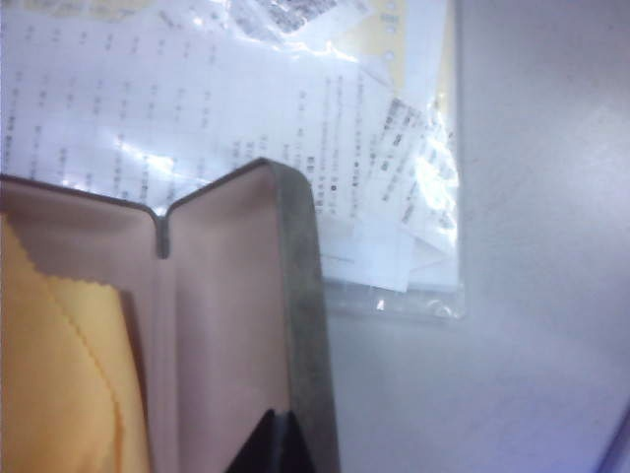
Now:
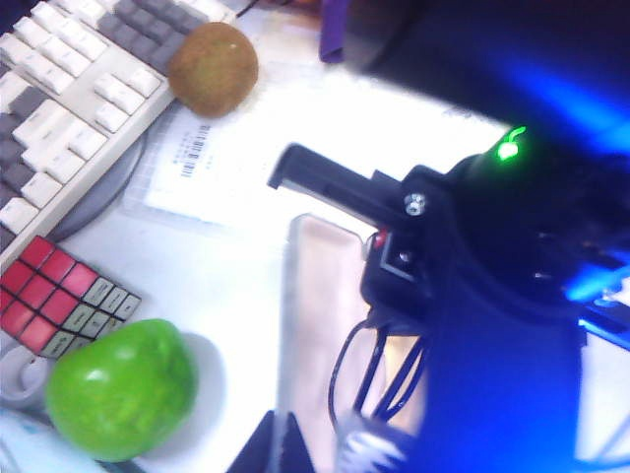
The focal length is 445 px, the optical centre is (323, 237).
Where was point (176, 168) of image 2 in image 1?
out of view
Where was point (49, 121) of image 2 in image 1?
out of view
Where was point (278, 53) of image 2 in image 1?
out of view
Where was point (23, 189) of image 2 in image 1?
out of view
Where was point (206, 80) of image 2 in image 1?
out of view
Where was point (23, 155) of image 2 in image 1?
out of view
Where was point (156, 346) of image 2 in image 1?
out of view
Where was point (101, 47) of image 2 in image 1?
out of view
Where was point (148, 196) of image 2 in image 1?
out of view
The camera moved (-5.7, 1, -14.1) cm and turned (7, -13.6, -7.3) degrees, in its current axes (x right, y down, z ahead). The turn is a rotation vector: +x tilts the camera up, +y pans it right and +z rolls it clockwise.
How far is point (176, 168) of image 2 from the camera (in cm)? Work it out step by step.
In image 1: out of view, so can't triangulate
Estimated depth ≈ 35.6 cm
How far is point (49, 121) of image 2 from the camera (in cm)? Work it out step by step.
In image 1: out of view, so can't triangulate
Estimated depth ≈ 33.8 cm
